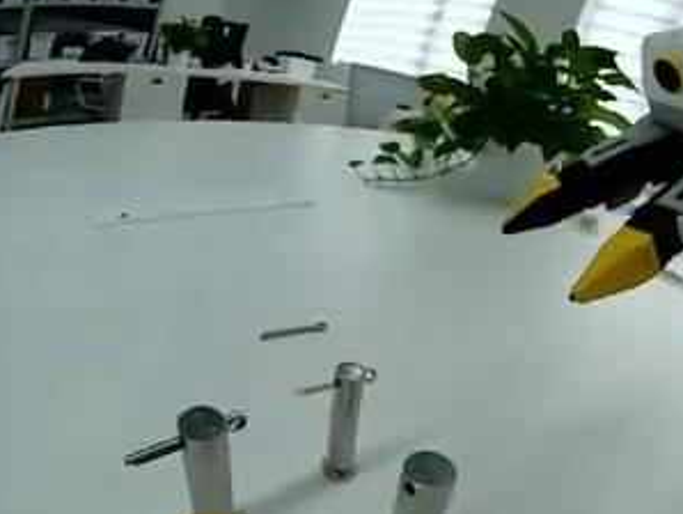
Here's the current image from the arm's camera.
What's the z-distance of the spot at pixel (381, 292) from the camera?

roughly 43.4 centimeters

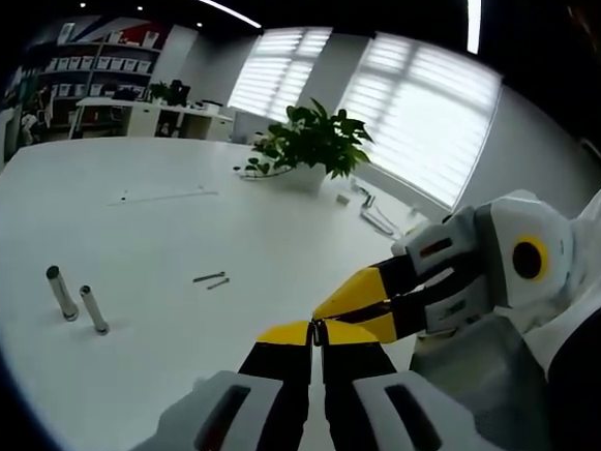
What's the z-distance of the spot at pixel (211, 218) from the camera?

roughly 42.8 centimeters

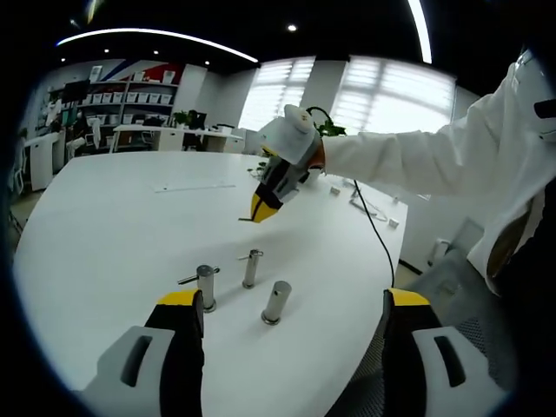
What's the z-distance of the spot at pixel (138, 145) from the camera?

roughly 285.2 centimeters

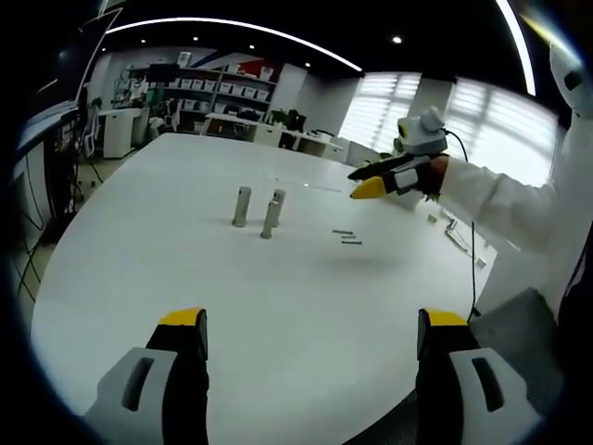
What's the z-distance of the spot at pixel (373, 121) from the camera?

roughly 322.7 centimeters

